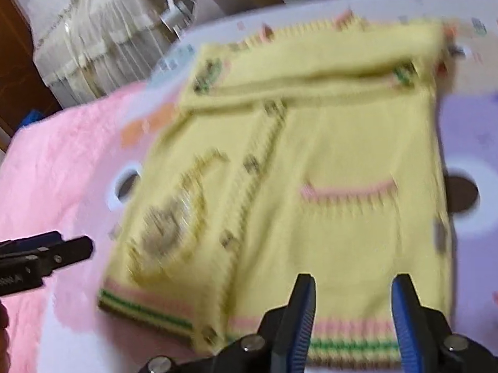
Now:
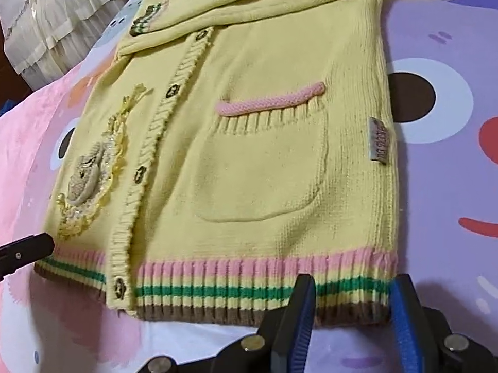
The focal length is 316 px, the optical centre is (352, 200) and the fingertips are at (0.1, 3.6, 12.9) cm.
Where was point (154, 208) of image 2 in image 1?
[244, 272]
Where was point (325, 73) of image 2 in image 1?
[394, 170]
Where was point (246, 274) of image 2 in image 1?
[335, 330]
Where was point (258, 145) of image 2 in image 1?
[341, 229]
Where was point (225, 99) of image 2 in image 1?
[306, 183]
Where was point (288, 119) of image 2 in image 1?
[365, 209]
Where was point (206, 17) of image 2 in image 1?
[274, 91]
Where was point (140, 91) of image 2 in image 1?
[213, 156]
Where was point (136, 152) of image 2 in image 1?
[219, 217]
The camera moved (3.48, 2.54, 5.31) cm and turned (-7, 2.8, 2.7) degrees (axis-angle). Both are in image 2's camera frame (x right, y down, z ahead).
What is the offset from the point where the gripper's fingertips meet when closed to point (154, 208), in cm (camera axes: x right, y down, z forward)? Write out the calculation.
In image 1: (244, 272)
Lens distortion: too large to triangulate
Estimated depth ≈ 16.8 cm
Right of the camera ≈ -12.3 cm
Down from the camera ≈ 0.5 cm
Offset = (right, down, depth) − fingertips = (-12.3, 0.5, 16.8) − (0.1, 3.6, 12.9) = (-12.4, -3.1, 3.9) cm
Between the fingers? no
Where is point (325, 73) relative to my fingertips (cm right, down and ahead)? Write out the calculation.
In image 1: (394, 170)
Lens distortion: too large to triangulate
Estimated depth ≈ 18.4 cm
Right of the camera ≈ -1.7 cm
Down from the camera ≈ -7.9 cm
Offset = (right, down, depth) − fingertips = (-1.7, -7.9, 18.4) − (0.1, 3.6, 12.9) = (-1.8, -11.5, 5.5) cm
Between the fingers? no
